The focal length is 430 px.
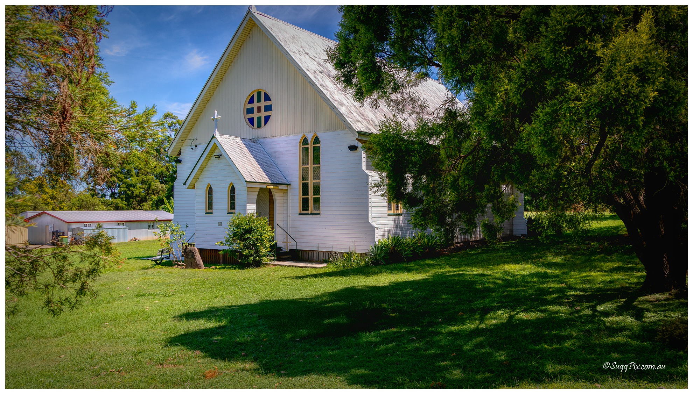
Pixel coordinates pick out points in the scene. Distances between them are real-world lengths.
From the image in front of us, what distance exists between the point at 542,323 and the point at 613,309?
172 centimetres

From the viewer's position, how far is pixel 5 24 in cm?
470

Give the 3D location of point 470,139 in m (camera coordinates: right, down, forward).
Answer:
(2.41, -1.11, 8.25)

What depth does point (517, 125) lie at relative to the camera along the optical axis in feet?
22.0

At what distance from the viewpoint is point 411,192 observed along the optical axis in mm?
8602

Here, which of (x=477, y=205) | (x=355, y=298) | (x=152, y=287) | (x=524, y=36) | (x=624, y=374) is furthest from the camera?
(x=152, y=287)

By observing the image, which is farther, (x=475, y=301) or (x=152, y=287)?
(x=152, y=287)

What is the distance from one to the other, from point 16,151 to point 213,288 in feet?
23.4

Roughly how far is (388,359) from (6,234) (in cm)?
515

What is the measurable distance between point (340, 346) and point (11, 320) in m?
6.78

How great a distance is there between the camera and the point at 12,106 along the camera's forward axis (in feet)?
17.6

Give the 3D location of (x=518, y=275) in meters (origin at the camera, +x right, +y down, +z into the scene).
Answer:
(4.92, 2.25, 12.13)

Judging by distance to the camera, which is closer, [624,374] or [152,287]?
[624,374]

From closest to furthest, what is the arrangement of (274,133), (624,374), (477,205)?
(624,374)
(477,205)
(274,133)

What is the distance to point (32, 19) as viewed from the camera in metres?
4.91

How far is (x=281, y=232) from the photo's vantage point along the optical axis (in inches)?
706

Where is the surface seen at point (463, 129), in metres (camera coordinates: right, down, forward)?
(2.38, -1.38, 8.66)

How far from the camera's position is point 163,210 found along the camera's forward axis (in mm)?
44281

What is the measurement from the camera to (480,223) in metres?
8.86

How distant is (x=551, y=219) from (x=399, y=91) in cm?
453

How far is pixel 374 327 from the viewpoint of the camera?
7672 mm

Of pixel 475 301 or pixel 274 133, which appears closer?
pixel 475 301

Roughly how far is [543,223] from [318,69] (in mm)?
13019
